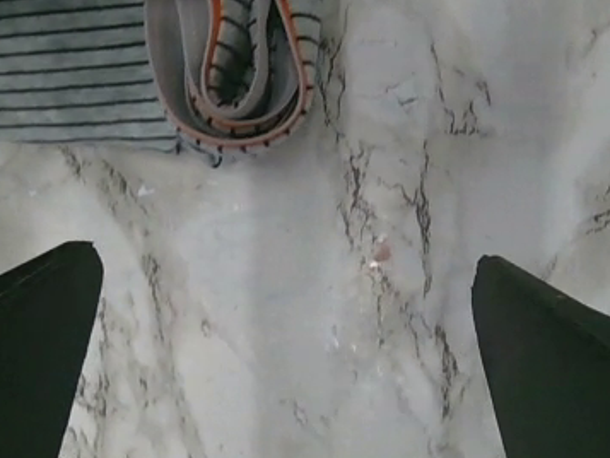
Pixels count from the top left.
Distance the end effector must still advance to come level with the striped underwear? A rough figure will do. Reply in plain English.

In the pointing direction, the distance still to close between the jaws and the striped underwear is 64 millimetres.

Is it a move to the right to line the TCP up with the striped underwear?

No

